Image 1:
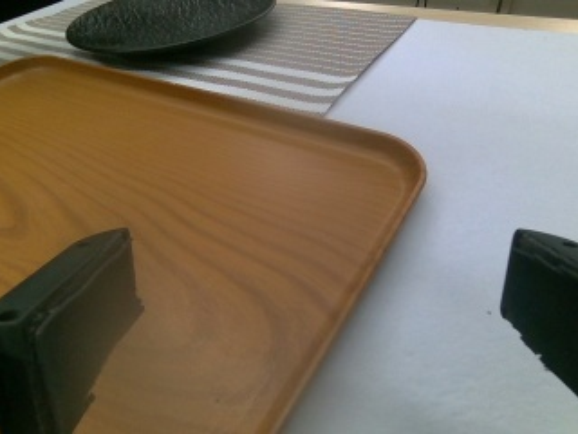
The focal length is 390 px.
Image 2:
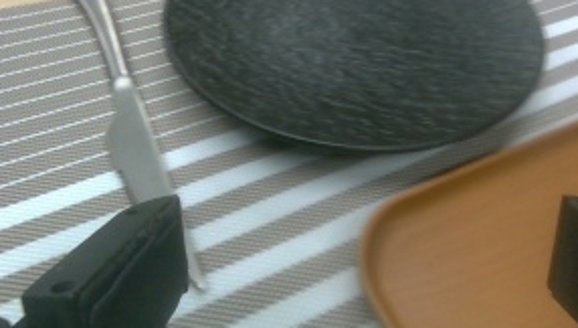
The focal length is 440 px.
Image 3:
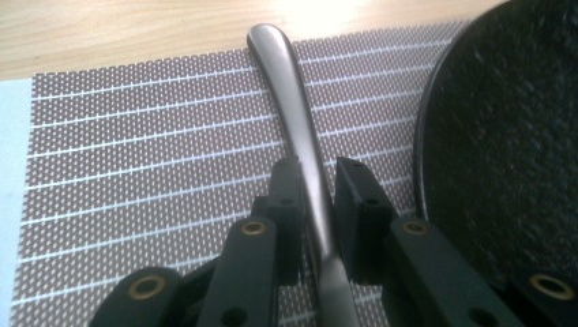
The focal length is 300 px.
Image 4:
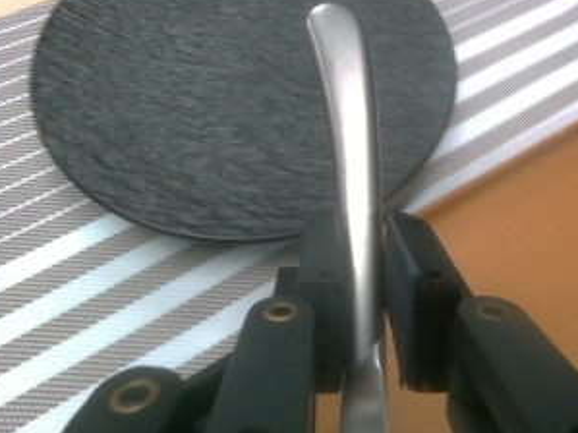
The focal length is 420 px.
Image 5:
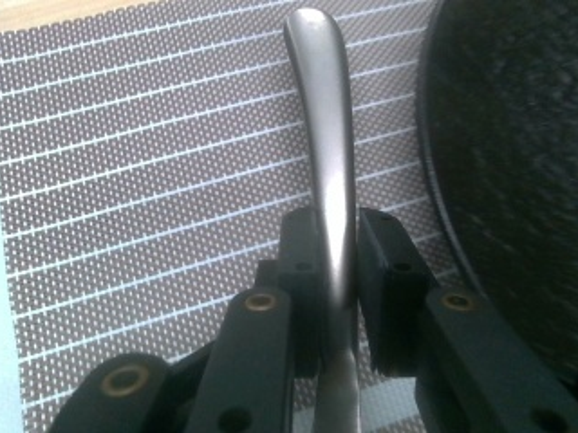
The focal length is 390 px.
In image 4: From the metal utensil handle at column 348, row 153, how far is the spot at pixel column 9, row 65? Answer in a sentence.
From the metal utensil handle at column 348, row 153 to the spot at pixel column 9, row 65 it is 22.7 cm.
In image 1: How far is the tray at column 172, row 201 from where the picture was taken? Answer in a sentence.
By my estimate, the tray at column 172, row 201 is 20.5 cm from the camera.
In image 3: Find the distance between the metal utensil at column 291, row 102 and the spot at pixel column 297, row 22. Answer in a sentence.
A string stretched from the metal utensil at column 291, row 102 to the spot at pixel column 297, row 22 would measure 5.1 cm.
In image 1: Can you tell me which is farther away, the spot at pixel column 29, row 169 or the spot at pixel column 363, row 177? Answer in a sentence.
Given the spot at pixel column 29, row 169 and the spot at pixel column 363, row 177, the farther one from the lens is the spot at pixel column 29, row 169.
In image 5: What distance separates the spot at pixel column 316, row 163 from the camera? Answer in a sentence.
Looking through the camera, the spot at pixel column 316, row 163 is about 9.7 cm away.
